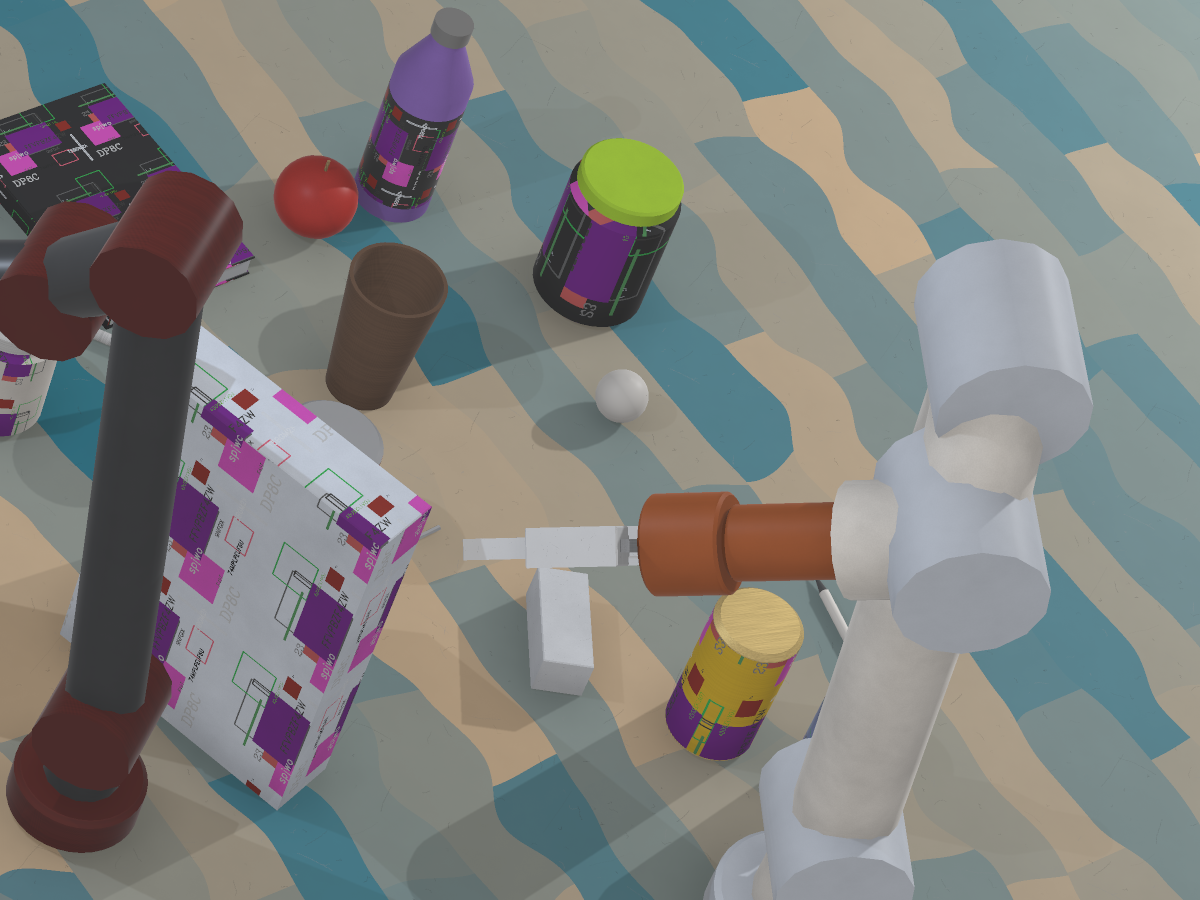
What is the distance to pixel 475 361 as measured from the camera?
3.58 meters

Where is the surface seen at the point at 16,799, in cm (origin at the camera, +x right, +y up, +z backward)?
(-38.5, -23.1, -316.8)

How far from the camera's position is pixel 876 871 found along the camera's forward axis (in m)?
3.18

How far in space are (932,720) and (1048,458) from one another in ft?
0.97

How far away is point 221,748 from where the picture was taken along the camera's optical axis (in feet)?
10.67

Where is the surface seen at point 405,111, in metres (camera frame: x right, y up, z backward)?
(-0.145, 0.252, -3.572)

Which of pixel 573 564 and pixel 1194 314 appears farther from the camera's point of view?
pixel 1194 314

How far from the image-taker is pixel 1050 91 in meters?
3.98

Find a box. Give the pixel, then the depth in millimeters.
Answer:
(272,576), 3127 millimeters

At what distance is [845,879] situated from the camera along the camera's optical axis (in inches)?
125.37

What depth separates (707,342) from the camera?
366.5 centimetres

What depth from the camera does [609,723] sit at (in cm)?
338.6

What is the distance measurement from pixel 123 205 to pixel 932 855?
30.24 inches

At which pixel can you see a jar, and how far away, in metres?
[609, 232], 3.559 metres

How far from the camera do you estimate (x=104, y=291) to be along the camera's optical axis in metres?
2.83

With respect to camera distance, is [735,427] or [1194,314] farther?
[1194,314]

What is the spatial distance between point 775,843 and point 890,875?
0.267 feet

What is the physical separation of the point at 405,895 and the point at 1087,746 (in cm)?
56.3
